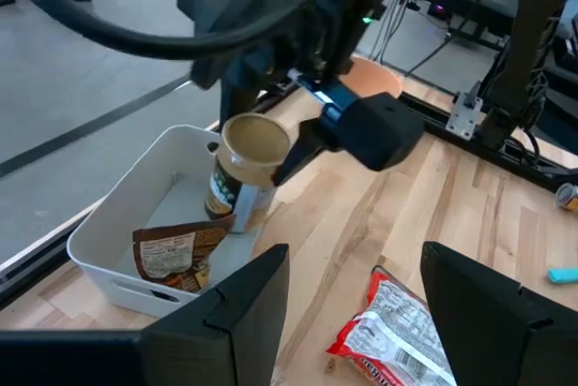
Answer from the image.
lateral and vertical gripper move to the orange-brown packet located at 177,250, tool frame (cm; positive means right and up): (-13.1, -8.2)
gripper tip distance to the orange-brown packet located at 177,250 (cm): 21.7
